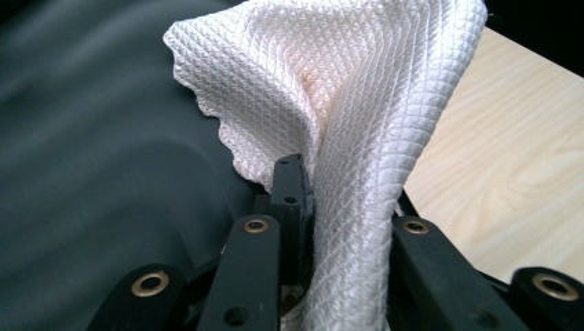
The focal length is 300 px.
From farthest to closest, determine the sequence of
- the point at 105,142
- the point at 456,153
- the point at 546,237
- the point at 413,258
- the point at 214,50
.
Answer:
the point at 456,153
the point at 546,237
the point at 105,142
the point at 214,50
the point at 413,258

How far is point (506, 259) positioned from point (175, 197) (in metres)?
0.278

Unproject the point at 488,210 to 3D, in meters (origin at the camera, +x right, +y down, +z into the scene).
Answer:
(0.190, 0.043, 0.287)

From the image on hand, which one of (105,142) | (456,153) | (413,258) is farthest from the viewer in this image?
(456,153)

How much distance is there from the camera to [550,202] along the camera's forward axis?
29.1 centimetres

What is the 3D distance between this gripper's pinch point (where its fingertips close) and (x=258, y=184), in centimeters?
6.5

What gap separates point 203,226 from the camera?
6.54 inches

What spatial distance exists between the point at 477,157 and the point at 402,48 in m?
0.280

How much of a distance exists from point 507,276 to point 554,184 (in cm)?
12.3

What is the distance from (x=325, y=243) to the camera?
82mm

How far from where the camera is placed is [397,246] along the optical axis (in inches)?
2.79

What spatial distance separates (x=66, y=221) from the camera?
176 mm

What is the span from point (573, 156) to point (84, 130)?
0.458 meters

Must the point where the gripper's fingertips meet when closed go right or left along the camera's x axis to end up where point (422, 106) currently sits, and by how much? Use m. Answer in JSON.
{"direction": "right", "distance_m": 0.027}

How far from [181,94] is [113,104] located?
48 millimetres

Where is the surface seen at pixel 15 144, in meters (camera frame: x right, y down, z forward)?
(-0.184, -0.015, 0.198)

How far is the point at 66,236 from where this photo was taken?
0.564ft

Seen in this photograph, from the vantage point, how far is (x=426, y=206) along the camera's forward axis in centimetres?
29.0

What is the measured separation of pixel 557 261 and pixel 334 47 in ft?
0.916

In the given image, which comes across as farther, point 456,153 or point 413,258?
point 456,153

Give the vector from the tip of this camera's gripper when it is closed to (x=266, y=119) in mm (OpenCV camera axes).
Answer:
(-23, -32, 48)

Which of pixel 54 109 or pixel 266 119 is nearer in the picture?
pixel 266 119

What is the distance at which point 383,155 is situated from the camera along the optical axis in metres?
0.080

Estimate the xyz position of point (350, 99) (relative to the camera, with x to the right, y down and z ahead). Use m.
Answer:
(0.022, -0.025, 0.112)

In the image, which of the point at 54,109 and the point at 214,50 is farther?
the point at 54,109

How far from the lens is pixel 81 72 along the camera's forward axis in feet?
0.700

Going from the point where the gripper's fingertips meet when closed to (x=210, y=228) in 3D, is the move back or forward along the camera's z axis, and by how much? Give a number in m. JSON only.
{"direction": "forward", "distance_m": 0.052}
